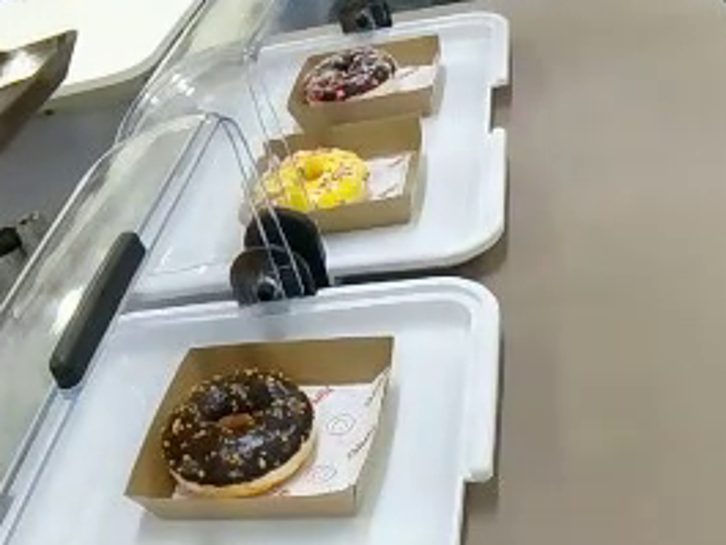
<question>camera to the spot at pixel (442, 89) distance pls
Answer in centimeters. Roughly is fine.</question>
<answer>About 95 cm.</answer>
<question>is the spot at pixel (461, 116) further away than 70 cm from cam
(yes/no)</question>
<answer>yes</answer>
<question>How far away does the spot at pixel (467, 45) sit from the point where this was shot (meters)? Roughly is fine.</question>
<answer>Approximately 1.01 m.</answer>
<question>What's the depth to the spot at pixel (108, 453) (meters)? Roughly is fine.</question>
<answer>Close to 0.62 m.</answer>
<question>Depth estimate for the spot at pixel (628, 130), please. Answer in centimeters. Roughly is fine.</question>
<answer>Maybe 83 cm.</answer>
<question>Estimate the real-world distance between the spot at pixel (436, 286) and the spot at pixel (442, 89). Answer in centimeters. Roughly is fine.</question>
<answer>Somewhere around 35 cm.</answer>
